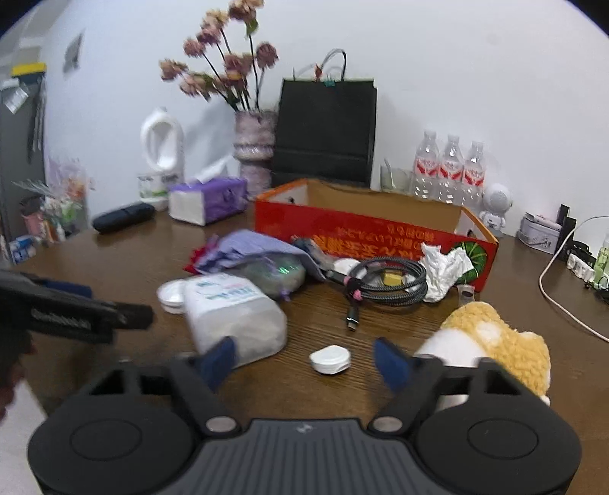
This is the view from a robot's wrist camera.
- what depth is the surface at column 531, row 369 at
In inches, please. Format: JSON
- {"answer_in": 6}
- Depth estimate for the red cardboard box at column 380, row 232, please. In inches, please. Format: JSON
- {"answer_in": 13}
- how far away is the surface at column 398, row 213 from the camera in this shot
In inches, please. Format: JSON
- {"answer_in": 21}
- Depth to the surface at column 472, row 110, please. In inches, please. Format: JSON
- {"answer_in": 22}
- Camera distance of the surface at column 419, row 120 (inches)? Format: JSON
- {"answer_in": 25}
